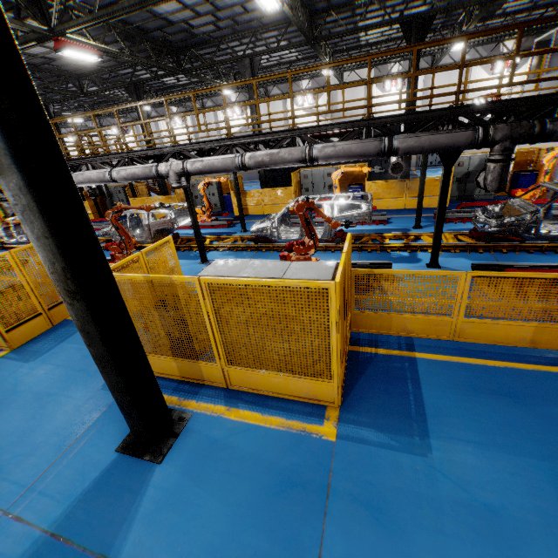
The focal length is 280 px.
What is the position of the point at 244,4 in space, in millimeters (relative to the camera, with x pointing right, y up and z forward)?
(-1424, 11341, 11539)

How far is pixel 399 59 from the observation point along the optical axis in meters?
24.5

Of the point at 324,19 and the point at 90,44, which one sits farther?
the point at 324,19

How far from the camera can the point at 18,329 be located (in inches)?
278

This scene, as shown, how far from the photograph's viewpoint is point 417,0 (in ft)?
43.7

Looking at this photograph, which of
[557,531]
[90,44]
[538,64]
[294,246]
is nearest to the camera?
[557,531]

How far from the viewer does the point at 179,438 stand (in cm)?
429

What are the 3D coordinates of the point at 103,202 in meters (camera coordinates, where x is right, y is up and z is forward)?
(-14.07, 6.11, 22.34)

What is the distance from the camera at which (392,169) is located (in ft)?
35.8

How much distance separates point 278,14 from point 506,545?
18.1m

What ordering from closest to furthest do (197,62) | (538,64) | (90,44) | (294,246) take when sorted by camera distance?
(294,246) → (90,44) → (197,62) → (538,64)

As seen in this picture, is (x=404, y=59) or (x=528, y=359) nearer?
(x=528, y=359)

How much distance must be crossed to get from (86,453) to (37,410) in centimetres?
177

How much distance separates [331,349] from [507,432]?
263 cm

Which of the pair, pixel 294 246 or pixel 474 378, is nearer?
pixel 474 378

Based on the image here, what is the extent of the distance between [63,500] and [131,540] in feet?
4.09

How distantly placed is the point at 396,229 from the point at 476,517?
10.4 metres

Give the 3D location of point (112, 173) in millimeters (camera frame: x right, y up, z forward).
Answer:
(-5758, 3642, 9672)

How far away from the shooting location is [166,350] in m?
5.18

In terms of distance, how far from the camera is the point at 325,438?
4.04m

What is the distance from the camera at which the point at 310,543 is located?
301 centimetres

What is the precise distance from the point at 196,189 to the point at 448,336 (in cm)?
1806

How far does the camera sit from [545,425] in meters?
3.86
